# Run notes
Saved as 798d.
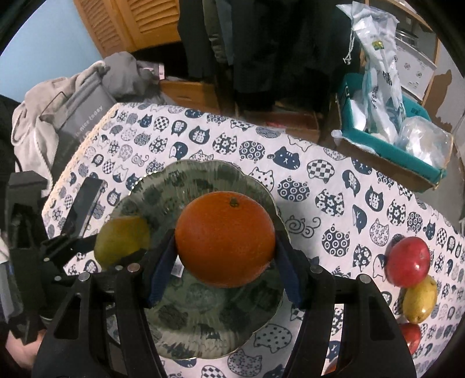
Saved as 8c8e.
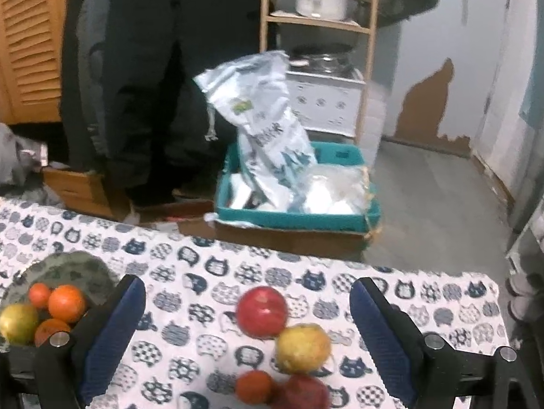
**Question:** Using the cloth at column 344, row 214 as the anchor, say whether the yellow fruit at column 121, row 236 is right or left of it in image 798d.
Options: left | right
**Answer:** left

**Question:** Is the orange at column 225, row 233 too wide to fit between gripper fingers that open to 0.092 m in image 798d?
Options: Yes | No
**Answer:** No

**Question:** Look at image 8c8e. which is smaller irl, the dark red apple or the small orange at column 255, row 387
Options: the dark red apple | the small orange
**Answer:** the small orange

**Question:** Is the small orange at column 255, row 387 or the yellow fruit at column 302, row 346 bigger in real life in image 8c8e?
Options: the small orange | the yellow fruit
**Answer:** the yellow fruit

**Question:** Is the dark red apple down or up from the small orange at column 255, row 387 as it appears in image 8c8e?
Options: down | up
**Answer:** up

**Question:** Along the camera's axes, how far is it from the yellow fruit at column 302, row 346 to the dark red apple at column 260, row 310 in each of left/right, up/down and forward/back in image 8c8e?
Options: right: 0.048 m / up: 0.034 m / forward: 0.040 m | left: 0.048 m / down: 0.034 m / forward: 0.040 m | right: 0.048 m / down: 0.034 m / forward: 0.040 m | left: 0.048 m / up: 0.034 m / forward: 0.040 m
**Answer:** left: 0.048 m / up: 0.034 m / forward: 0.040 m

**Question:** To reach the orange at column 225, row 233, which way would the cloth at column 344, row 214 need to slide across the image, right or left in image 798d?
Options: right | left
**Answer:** left

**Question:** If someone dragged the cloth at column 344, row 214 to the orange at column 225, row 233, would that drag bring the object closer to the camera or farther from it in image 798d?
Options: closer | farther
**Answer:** closer

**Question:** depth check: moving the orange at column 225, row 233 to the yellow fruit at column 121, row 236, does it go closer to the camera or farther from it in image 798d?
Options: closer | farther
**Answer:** farther

